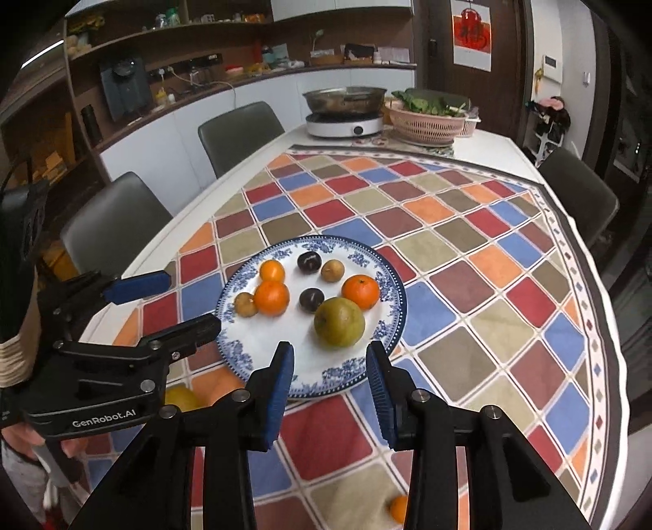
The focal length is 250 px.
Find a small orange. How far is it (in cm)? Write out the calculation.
Pixel: (361, 289)
Opposite edges: (346, 280), (377, 301)
Span in the image = sqrt((377 - 346)^2 + (301 - 280)^2) = 37 px
Real span: about 3.9 cm
Depth = focal length * real span / span in the image = 250 * 3.9 / 37 = 26.4 cm
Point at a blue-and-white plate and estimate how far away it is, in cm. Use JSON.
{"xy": [247, 343], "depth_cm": 25.4}
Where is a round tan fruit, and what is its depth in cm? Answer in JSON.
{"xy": [333, 267], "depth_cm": 28.9}
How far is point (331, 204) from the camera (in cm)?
42.3
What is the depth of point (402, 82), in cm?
129.0
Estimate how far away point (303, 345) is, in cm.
25.2
